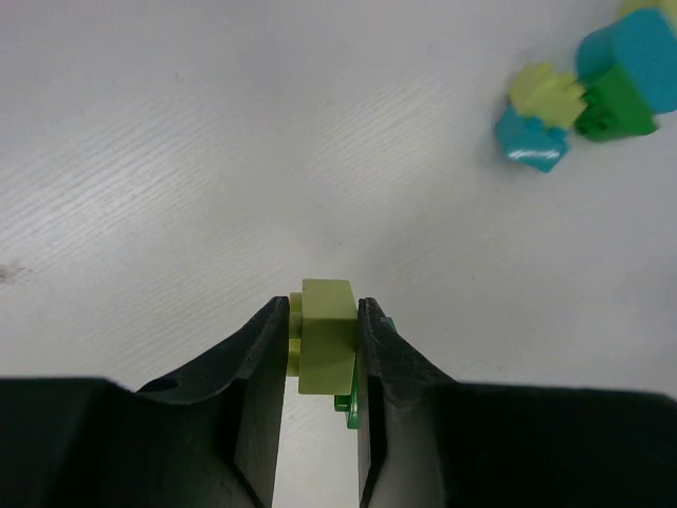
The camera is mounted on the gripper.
> How far from the camera would you say the spot at pixel (345,376) is?
Estimated at 0.142 m.
> Tell me whether the spot at pixel (240,342) is closer to the camera than the spot at pixel (580,30). (Y/N)
Y
> Depth to the spot at pixel (452,319), please.
It's 0.269 m away.
> Depth reading at the spot at pixel (640,61)?
Somewhere near 0.230 m.
